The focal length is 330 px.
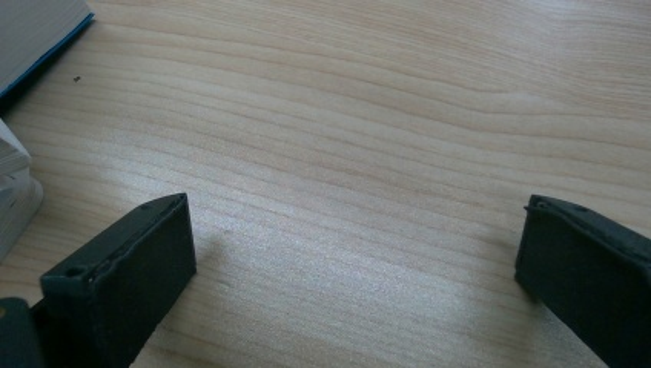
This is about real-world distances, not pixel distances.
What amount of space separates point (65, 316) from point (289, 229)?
58mm

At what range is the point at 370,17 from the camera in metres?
0.143

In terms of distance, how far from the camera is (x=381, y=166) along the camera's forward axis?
0.111m

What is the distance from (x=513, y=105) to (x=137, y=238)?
5.00 inches

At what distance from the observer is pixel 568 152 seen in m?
0.113

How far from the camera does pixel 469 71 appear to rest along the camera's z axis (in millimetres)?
130

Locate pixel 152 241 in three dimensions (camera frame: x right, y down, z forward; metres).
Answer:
(-0.035, 0.012, 0.068)

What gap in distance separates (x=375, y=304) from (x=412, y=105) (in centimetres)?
7.2

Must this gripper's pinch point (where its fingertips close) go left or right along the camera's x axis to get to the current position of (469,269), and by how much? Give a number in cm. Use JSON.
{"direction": "right", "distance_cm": 3.3}

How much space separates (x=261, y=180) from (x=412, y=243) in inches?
2.01

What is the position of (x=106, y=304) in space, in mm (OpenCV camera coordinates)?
(-37, 20, 55)

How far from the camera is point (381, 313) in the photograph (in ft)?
0.299

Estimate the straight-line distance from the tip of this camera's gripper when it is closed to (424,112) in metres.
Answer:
0.043

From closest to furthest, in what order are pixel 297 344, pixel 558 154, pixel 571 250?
1. pixel 571 250
2. pixel 297 344
3. pixel 558 154

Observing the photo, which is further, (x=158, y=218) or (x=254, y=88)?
(x=254, y=88)

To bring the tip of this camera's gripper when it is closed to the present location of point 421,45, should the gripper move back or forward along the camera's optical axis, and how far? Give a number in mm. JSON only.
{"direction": "forward", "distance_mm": 24}

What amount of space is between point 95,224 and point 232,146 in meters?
0.048

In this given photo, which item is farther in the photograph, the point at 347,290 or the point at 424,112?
the point at 424,112

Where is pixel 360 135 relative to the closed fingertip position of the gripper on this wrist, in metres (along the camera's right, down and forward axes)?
(0.003, -0.023, 0.004)

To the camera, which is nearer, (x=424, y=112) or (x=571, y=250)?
(x=571, y=250)

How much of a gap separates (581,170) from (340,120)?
0.082 m

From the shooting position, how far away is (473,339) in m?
0.088

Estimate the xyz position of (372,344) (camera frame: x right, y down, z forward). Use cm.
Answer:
(1.3, 4.2, 8.8)

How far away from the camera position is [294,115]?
0.395 ft

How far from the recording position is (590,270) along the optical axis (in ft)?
0.208

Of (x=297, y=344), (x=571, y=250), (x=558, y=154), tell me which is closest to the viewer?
(x=571, y=250)

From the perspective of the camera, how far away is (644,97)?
0.406 feet
